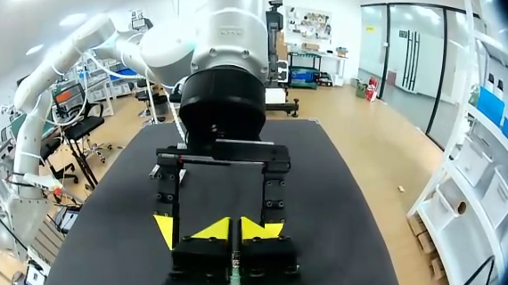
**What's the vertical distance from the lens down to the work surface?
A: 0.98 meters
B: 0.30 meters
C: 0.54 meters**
B

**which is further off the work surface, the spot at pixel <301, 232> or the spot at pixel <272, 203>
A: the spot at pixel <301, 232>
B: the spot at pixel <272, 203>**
B

